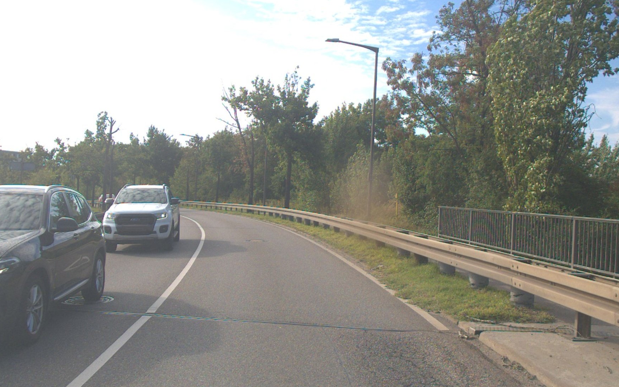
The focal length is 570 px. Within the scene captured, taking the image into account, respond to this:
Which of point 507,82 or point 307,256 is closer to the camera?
point 507,82

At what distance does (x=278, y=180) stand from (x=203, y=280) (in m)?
61.6

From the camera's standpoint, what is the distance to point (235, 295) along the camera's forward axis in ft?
29.5

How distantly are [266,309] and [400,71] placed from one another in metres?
12.9

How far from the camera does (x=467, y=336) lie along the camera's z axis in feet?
20.6

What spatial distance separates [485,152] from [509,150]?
3.72 meters

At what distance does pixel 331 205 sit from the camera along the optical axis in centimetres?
4300

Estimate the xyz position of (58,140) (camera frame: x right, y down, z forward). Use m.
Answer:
(-31.90, -6.48, 72.59)

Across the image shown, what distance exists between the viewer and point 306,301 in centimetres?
831

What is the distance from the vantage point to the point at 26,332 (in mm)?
5745

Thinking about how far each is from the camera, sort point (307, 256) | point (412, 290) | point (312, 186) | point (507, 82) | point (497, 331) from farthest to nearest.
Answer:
point (312, 186) → point (307, 256) → point (507, 82) → point (412, 290) → point (497, 331)

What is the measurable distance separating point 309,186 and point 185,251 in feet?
96.9

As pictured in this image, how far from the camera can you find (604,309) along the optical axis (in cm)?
483

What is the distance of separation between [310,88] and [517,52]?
823 inches

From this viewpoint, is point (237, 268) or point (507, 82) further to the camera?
point (507, 82)

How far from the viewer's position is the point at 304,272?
37.1 ft

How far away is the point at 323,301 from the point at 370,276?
2473mm

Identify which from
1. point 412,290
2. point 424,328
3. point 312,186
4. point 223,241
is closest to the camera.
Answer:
point 424,328

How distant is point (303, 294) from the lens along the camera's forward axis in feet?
28.9

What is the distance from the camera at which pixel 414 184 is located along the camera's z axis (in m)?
24.2

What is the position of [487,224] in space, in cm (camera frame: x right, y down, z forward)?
(455, 77, 1472)

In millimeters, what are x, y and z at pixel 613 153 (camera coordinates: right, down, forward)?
(27069, -3411, 51241)
